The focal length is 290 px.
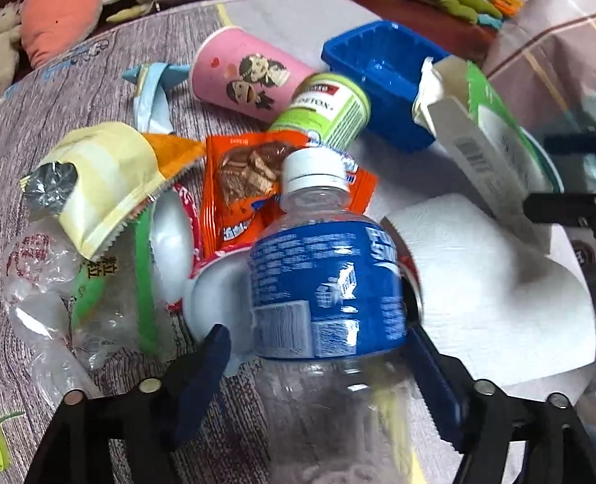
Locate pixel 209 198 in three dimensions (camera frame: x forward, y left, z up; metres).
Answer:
(0.145, 0.047, 0.023)

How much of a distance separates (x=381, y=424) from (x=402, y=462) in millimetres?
30

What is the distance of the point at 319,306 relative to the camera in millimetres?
86

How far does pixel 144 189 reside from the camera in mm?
125

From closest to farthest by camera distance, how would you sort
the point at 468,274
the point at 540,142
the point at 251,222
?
the point at 468,274 → the point at 251,222 → the point at 540,142

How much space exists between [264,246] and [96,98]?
11.56 inches

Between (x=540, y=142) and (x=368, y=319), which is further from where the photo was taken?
(x=540, y=142)

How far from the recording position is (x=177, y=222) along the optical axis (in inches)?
5.44

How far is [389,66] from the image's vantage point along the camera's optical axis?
0.853ft

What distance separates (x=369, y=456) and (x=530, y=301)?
0.122m

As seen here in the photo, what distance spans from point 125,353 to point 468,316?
0.180 metres

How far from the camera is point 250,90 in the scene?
0.586 feet

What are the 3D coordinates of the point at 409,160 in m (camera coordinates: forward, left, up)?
(0.211, -0.089, 0.067)

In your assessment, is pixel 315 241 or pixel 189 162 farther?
pixel 189 162

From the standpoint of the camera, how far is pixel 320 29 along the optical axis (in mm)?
301

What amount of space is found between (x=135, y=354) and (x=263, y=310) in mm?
97

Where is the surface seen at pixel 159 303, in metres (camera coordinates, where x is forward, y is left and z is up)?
(0.111, 0.060, -0.026)

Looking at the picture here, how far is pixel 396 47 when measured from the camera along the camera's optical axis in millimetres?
239

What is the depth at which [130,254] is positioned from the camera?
0.383ft

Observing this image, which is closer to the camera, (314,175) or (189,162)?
(314,175)

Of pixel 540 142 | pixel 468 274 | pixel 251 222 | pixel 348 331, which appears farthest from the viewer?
pixel 540 142

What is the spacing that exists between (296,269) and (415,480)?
0.496 ft

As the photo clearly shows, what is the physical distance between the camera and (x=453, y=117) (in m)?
0.123
